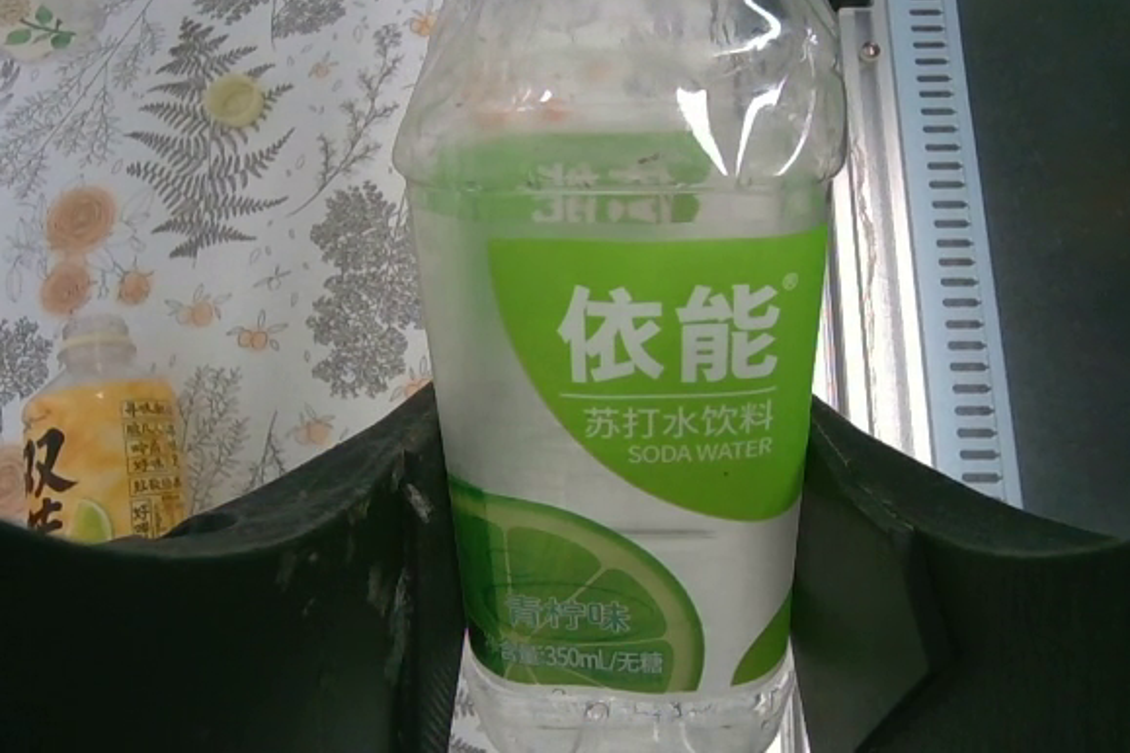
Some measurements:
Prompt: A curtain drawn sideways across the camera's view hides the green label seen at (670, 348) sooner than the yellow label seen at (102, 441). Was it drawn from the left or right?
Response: Right.

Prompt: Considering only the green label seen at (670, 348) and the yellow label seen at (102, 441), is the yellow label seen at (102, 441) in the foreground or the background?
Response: The background.

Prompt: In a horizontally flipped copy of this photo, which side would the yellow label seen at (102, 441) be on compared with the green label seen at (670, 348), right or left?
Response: Right.

